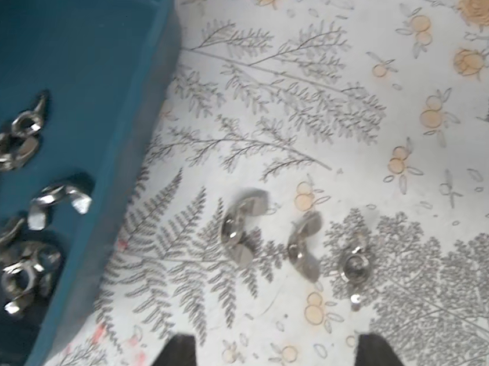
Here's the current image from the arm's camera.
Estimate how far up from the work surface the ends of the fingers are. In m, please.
0.136 metres

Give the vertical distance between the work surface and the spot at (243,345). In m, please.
0.000 metres

